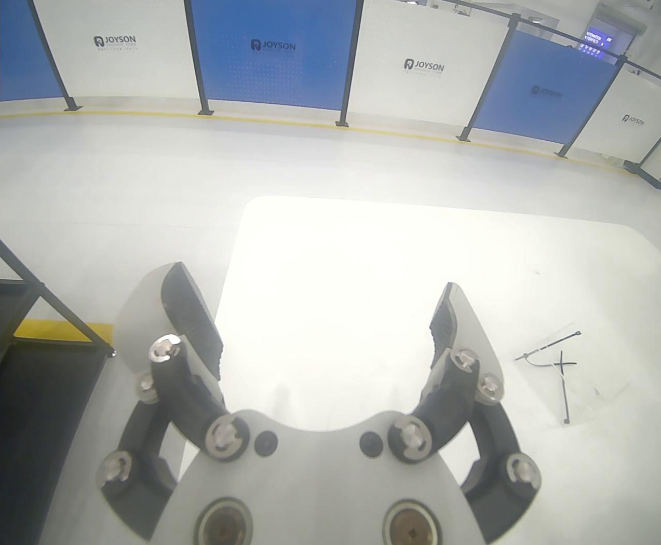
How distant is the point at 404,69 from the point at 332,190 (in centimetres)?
164.6

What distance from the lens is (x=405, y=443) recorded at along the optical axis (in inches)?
2.27

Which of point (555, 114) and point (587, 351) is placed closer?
point (587, 351)

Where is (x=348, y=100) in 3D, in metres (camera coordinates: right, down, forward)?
(0.185, -1.797, 2.547)

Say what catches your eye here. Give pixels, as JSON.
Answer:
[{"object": "blue screen", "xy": [604, 36]}]

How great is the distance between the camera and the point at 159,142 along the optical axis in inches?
79.36

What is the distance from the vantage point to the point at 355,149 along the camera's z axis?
2335 mm

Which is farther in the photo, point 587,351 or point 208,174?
point 208,174

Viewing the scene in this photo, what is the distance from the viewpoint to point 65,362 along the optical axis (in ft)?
2.829

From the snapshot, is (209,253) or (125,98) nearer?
(209,253)

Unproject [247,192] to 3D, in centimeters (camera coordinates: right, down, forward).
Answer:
(-57.2, -55.3, 169.5)

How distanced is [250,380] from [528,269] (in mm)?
489

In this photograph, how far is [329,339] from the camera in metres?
0.304

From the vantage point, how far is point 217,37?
2.060 meters

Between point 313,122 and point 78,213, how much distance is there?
2.264 m

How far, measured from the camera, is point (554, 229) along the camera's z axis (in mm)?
542

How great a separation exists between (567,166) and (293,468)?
4.265 meters

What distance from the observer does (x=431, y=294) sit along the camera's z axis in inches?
14.75
